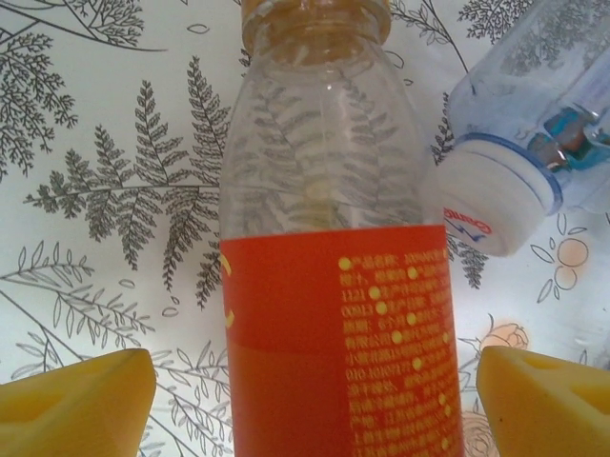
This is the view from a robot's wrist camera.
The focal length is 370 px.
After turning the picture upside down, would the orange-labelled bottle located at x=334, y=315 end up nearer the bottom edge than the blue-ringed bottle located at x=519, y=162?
No.
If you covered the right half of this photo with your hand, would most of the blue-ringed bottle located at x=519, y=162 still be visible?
No.
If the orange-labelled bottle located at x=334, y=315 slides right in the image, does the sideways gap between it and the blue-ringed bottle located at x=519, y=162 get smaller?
Yes.
